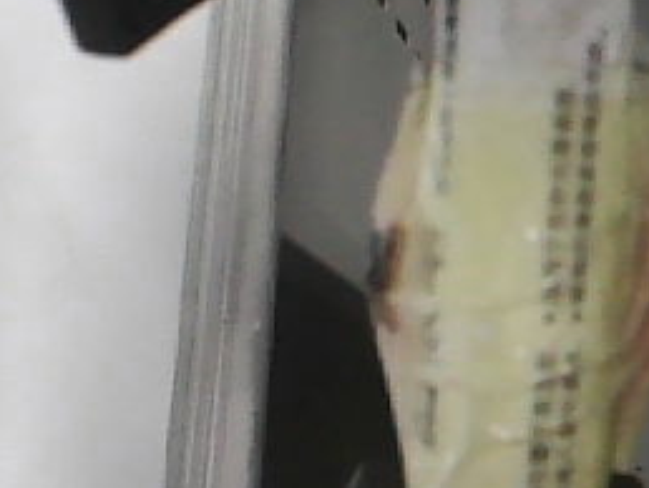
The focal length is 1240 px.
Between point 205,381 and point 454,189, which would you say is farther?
point 205,381

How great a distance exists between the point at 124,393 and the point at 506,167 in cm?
18.1

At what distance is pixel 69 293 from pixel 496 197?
0.584ft

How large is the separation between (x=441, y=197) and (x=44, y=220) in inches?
6.89

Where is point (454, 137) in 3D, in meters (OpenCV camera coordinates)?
(0.010, -0.008, 0.097)

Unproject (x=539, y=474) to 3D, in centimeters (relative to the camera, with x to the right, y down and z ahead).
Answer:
(1.7, 1.9, 9.9)

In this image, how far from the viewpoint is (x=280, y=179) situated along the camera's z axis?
287mm

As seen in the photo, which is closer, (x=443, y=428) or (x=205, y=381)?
(x=443, y=428)

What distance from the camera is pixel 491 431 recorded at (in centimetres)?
9.9

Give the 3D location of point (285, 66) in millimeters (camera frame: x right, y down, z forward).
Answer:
(-9, -41, 292)

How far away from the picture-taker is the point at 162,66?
0.923ft

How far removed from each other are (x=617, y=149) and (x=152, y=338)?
185 millimetres

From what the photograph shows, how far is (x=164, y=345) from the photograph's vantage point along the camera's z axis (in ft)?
0.888

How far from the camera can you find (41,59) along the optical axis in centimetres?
26.6

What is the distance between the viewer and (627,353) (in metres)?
0.101

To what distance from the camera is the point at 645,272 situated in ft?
0.332

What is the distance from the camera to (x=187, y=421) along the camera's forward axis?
0.269 meters

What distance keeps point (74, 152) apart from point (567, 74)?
187 mm

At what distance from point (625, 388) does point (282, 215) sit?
7.48 inches

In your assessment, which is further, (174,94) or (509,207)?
(174,94)

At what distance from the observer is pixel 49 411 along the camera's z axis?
0.255 metres
